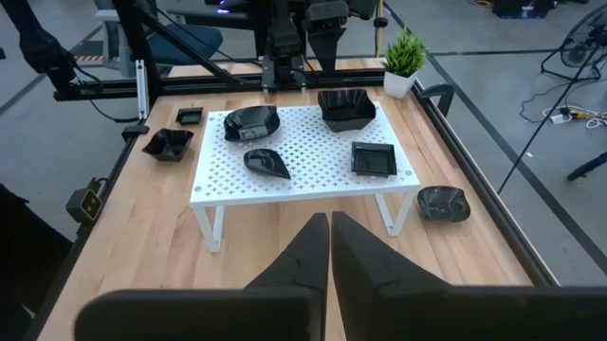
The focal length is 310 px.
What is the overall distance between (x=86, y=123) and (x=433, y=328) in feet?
8.543

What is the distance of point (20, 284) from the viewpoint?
466 mm

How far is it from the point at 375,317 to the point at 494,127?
250.9 centimetres

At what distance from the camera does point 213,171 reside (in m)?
0.444

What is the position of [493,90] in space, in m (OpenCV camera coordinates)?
(1.586, -0.673, 2.512)

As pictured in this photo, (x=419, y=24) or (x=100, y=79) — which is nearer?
(x=100, y=79)

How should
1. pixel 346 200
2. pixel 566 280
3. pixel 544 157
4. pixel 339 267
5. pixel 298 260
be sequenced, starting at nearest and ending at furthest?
pixel 298 260 < pixel 339 267 < pixel 346 200 < pixel 566 280 < pixel 544 157

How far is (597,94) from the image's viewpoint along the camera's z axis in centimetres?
245.5

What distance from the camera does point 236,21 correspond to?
3.805 ft

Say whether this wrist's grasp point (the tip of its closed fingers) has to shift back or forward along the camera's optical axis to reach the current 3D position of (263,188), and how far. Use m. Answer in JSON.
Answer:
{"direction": "forward", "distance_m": 0.311}

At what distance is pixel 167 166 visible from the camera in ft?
2.143

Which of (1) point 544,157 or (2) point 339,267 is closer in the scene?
(2) point 339,267

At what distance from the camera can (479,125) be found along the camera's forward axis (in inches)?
84.91

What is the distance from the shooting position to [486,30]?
3.430 metres

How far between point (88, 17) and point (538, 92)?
179.28 inches

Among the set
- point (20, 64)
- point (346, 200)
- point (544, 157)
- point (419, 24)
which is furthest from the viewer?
point (419, 24)

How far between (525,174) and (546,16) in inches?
125.06

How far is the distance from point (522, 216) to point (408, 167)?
1530mm

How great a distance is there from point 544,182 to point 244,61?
71.92 inches

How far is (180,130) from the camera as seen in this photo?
73.7 centimetres

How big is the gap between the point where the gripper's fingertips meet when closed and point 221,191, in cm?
33.0

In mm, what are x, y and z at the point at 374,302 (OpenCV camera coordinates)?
(14, 26, 61)

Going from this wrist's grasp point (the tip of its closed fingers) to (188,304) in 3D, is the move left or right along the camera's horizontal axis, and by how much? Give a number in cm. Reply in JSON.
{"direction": "left", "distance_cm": 2.3}

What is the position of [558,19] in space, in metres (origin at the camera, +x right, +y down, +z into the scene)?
(3.093, -1.840, 3.664)

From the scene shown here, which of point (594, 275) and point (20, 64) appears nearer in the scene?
point (594, 275)

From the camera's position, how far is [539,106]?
2338 millimetres

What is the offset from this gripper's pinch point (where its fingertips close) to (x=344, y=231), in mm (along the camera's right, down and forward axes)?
(2, -2, -22)
